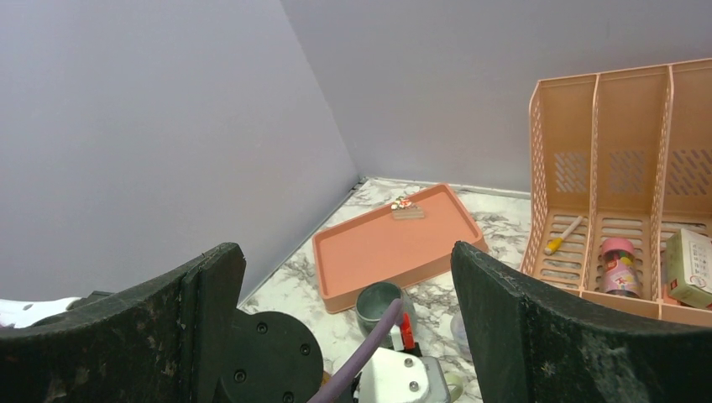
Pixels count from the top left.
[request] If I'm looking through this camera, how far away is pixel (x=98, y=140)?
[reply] The depth of pixel (x=98, y=140) is 24.7 inches.
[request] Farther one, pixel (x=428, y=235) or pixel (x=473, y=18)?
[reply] Between pixel (x=473, y=18) and pixel (x=428, y=235), the one that lies farther from the camera is pixel (x=428, y=235).
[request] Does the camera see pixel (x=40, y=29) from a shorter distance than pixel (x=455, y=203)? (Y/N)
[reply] Y
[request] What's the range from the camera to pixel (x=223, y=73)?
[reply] The photo places pixel (x=223, y=73) at a depth of 30.5 inches.
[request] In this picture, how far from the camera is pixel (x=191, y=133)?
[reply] The z-distance from the camera to pixel (x=191, y=133) is 29.2 inches.
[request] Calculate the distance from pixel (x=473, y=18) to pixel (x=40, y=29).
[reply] Taking depth into account, pixel (x=473, y=18) and pixel (x=40, y=29) are 27.3 inches apart.
